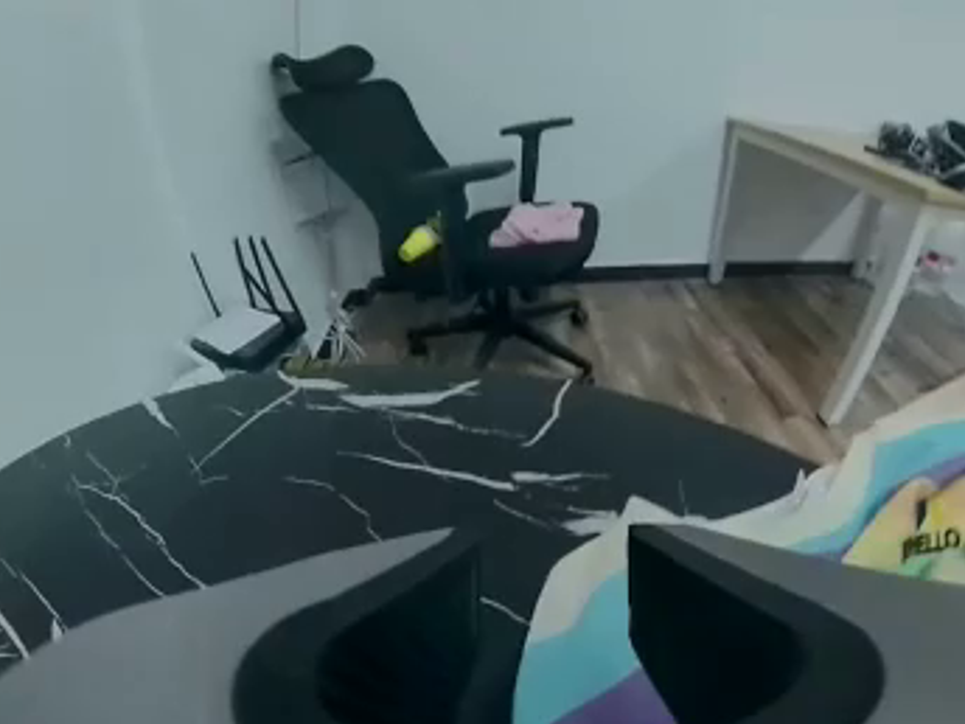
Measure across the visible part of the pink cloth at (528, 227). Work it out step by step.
Actual span ≈ 22.3 cm
Opposite edges: (497, 227), (579, 227)
Apparent span = 579 - 497 = 82 px
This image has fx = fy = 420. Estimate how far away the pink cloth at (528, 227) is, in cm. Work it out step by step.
Depth = focal length · actual span / apparent span = 420 · 22.3 / 82 = 114.2 cm
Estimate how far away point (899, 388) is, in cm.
133.5
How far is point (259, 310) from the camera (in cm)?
92.3
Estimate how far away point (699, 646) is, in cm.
6.4
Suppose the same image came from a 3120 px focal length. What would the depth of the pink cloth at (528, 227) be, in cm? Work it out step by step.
Depth = focal length · actual span / apparent span = 3120 · 22.3 / 82 = 848.5 cm
